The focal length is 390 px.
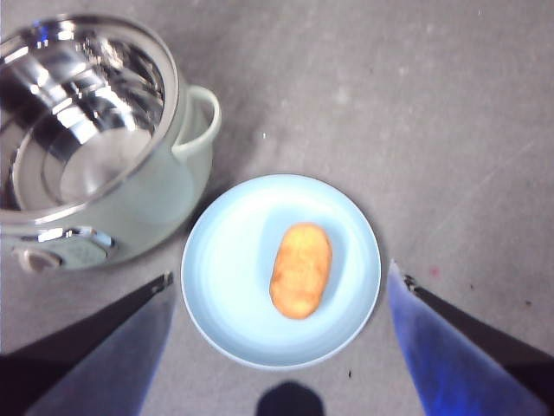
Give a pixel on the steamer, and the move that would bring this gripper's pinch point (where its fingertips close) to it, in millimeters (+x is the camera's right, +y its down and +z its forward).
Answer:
[96, 139], offset (-224, -106, 336)

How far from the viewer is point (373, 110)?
1.583 ft

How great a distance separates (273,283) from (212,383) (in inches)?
4.48

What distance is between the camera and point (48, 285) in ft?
1.377

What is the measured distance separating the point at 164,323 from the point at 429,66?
495 mm

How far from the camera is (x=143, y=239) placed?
1.234 feet

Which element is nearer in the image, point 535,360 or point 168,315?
point 535,360

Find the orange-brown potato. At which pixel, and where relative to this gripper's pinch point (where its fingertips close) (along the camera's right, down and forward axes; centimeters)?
(300, 269), offset (1.5, 3.1, 21.7)

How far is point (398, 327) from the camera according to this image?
12.1cm

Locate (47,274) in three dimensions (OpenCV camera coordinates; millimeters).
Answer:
(-256, 73, 425)

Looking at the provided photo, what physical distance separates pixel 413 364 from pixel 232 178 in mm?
368

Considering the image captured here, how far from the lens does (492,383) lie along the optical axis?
0.261 feet

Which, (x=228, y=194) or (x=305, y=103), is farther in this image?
(x=305, y=103)

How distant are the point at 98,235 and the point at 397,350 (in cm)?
29.0

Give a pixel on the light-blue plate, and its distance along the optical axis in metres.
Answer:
(226, 277), 0.406 metres

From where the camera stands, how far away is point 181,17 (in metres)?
0.577

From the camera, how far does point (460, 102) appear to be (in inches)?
18.74

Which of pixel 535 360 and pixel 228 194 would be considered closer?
pixel 535 360

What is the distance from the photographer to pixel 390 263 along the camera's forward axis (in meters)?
0.404

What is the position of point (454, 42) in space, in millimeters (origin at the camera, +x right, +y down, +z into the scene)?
(224, -215, 515)
